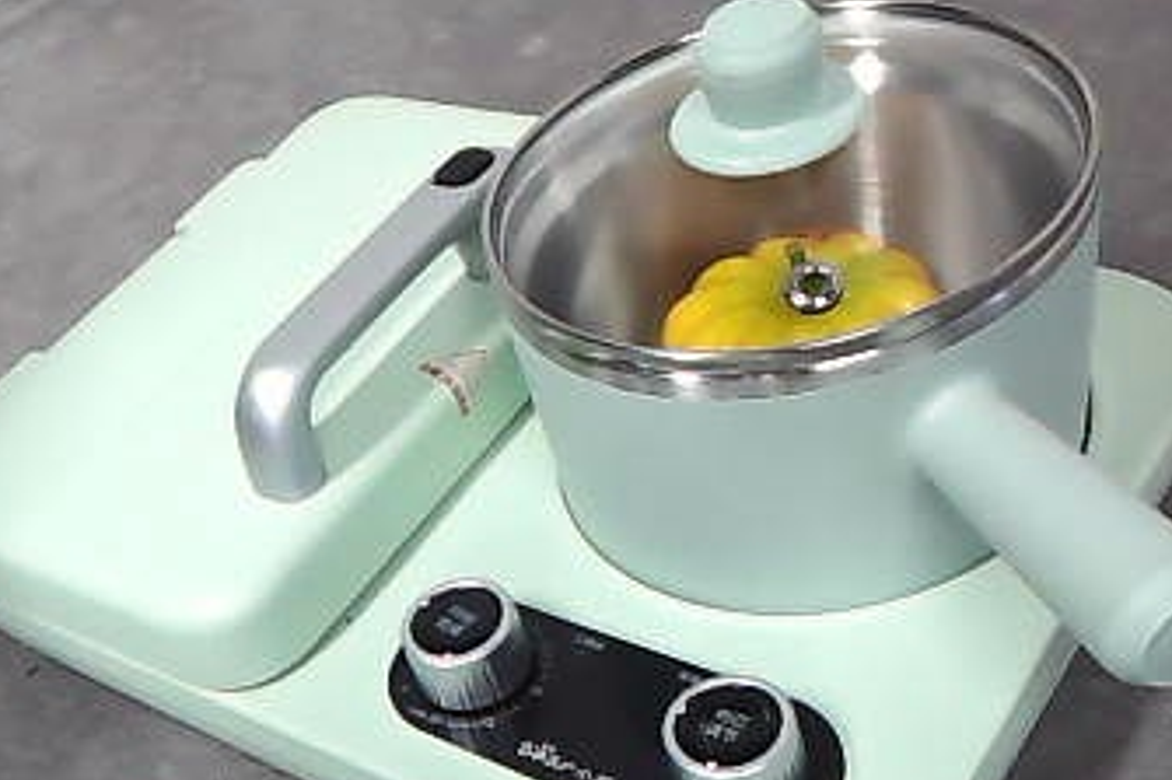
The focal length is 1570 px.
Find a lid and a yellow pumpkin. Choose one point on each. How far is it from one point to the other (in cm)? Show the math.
Lid: at (949, 145), depth ≈ 42.5 cm
Yellow pumpkin: at (732, 309), depth ≈ 43.4 cm
Gap in the image plane ≈ 7.0 cm
Depth gap = 43.4 - 42.5 = 0.9 cm
Distance = √(gap in the image plane² + depth gap²) = √(7.0² + 0.9²) = 7.1 cm
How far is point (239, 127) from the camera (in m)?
0.827
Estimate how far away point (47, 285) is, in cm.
76.9
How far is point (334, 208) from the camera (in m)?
0.571
